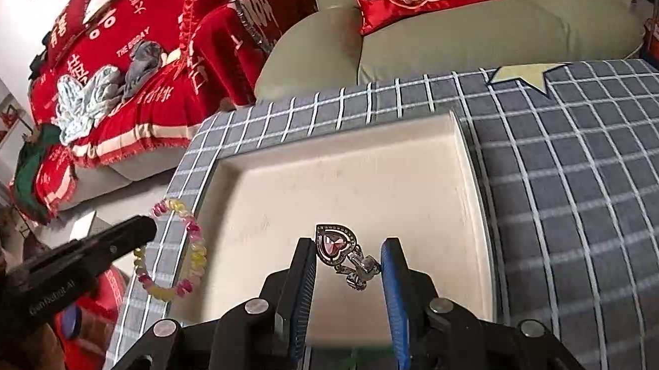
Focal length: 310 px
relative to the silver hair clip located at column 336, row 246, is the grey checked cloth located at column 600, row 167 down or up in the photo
Up.
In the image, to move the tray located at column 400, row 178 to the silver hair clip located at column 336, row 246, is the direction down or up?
Down.
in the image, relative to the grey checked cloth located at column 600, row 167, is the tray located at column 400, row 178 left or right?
Left.
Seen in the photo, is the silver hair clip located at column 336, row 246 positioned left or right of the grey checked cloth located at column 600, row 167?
Left.
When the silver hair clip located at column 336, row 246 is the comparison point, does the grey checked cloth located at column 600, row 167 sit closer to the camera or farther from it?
Farther.
